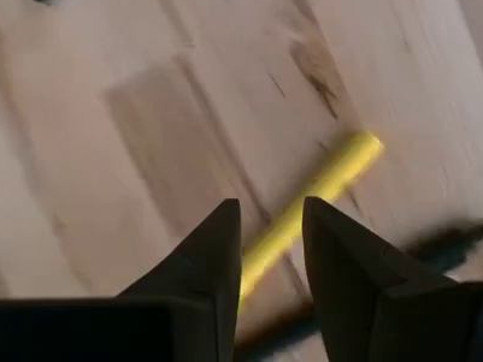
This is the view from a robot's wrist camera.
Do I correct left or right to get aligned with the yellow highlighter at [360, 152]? right
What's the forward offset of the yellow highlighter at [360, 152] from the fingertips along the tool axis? 1.3 inches
